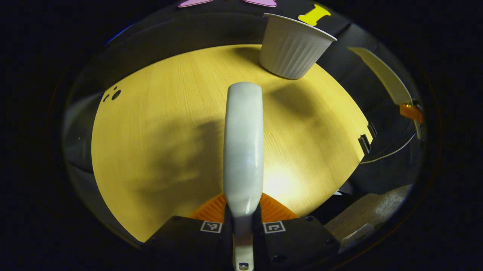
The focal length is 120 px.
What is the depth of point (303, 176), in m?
0.23
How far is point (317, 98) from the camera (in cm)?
29.8
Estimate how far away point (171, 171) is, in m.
0.20
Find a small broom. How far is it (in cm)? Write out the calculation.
Pixel: (243, 143)
Endpoints: (223, 176), (263, 176)
Apparent size = 263 - 223 = 40 px
Real size ~ 3.7 cm
Depth = focal length * real size / apparent size = 120 * 3.7 / 40 = 11.1 cm
